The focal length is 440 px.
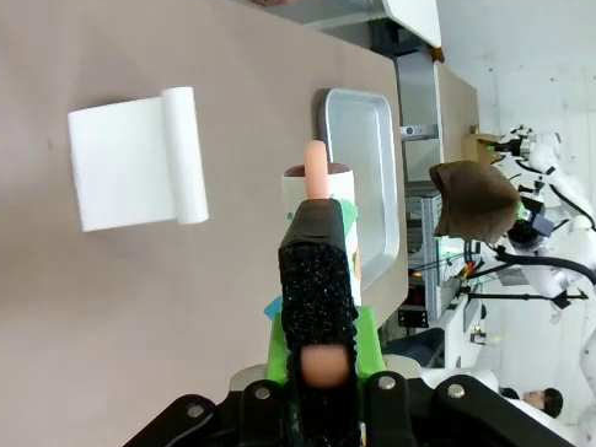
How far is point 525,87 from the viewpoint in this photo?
11.564ft

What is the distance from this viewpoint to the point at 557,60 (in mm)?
3298

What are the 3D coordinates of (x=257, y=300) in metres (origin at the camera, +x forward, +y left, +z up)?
(0.569, 0.053, -0.100)

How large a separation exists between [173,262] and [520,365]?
14.744 feet

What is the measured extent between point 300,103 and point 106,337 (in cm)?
44.1

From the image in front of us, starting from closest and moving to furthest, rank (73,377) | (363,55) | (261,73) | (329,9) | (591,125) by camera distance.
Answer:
(73,377) → (261,73) → (363,55) → (329,9) → (591,125)

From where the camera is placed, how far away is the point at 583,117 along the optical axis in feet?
10.645

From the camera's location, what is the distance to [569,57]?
10.576ft

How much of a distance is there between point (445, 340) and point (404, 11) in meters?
1.653

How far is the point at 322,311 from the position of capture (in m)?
0.118

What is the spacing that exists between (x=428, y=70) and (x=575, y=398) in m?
3.594

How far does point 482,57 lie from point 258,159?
3.901 m

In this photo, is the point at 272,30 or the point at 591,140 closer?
the point at 272,30

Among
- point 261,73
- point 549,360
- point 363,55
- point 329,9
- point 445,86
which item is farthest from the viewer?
point 549,360

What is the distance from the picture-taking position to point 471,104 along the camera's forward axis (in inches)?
109.56

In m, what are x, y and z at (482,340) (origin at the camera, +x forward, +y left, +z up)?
(2.785, -1.256, -0.804)

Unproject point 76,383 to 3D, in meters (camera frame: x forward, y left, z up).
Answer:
(0.338, 0.194, -0.139)

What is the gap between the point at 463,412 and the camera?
0.095 m

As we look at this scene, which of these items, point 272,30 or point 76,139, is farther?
point 272,30

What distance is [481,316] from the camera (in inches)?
116.49

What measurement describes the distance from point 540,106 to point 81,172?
4.034 meters

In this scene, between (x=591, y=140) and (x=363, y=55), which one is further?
(x=591, y=140)

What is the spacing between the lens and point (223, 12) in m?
0.495
